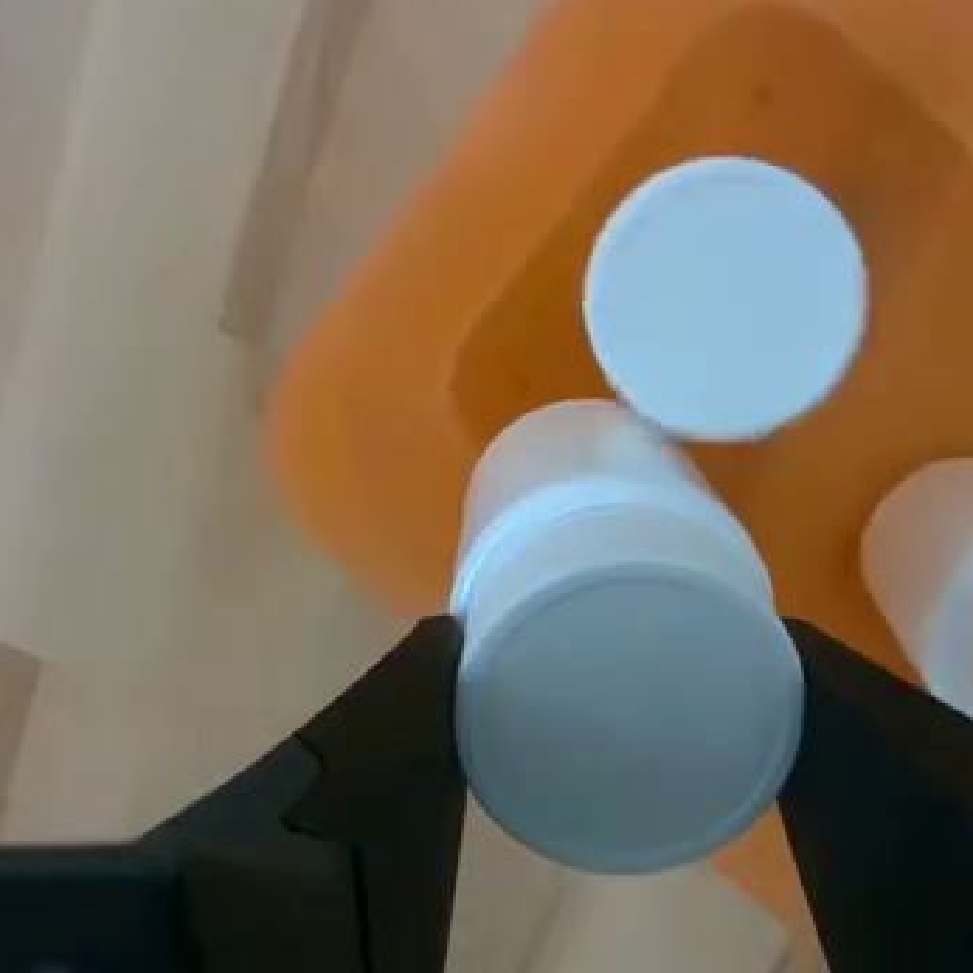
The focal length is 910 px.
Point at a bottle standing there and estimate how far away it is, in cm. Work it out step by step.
Position in the image: (726, 296)
Edges: (625, 198), (826, 399)
Size in the image = √((826 - 625)² + (399 - 198)²) = 284 px
True size ≈ 3.7 cm
Distance = focal length · true size / size in the image = 910 · 3.7 / 284 = 11.9 cm
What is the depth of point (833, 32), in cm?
17.3
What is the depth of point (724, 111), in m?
0.18
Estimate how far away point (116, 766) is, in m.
0.24
